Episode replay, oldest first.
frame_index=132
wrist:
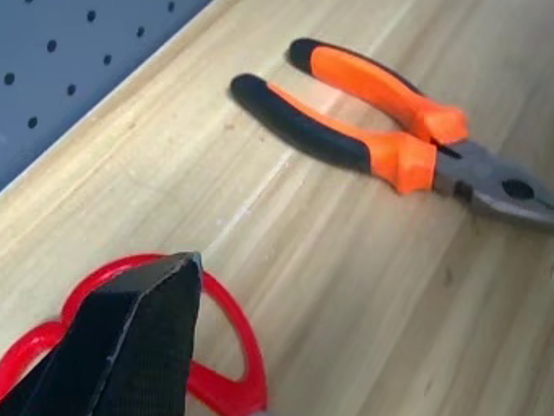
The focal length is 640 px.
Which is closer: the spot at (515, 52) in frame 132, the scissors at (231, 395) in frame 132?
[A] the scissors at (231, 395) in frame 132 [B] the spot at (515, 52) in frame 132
A
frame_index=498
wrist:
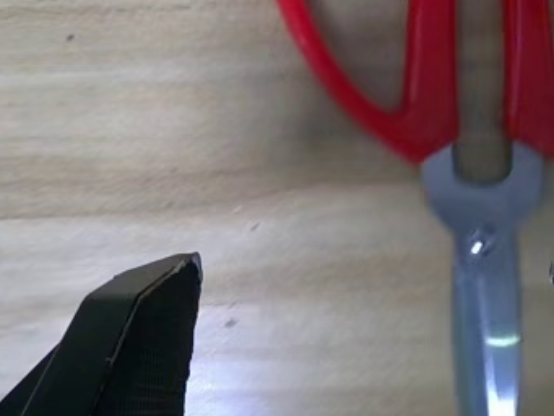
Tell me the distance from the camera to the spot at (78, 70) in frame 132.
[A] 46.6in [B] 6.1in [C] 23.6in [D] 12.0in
D
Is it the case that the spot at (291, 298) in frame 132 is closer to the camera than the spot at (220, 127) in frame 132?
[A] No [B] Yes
B
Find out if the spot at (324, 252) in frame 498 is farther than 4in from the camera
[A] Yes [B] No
A
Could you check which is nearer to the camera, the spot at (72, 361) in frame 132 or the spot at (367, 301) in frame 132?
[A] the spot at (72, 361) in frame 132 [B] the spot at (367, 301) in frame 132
A
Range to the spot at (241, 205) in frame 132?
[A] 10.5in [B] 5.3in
A
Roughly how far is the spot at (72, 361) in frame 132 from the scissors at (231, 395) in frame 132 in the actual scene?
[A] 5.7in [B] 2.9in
A
